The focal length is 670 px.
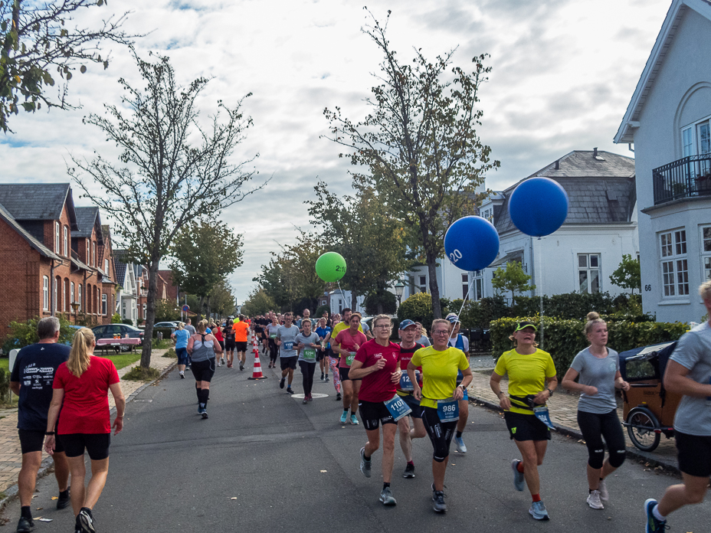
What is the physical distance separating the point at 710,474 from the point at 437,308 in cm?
1340

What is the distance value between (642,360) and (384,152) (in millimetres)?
10872

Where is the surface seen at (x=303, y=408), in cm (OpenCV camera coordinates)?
(-98, 271, 1259)

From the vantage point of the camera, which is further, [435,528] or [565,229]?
[565,229]

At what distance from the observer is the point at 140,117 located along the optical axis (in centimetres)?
1969

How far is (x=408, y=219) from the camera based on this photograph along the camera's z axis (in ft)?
59.0

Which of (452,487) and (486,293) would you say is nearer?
(452,487)

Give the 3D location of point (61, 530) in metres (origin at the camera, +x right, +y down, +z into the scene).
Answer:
(-2.44, 2.20, 5.51)

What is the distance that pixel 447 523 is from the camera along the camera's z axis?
5.34 meters

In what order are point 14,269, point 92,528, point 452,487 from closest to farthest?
point 92,528, point 452,487, point 14,269

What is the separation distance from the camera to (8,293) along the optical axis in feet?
108

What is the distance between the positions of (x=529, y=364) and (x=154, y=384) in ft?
47.7

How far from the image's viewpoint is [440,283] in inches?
1733

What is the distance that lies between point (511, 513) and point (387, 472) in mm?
1145

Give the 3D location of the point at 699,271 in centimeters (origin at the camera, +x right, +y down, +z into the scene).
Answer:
(894, 13, 1712)

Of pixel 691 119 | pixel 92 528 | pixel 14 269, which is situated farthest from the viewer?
pixel 14 269

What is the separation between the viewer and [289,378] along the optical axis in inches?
593

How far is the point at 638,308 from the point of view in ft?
82.2

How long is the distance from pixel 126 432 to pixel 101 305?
43781mm

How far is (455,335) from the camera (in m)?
9.22

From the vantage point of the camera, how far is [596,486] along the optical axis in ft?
18.7

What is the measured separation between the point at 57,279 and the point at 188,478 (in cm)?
3305

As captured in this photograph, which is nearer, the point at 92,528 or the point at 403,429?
the point at 92,528
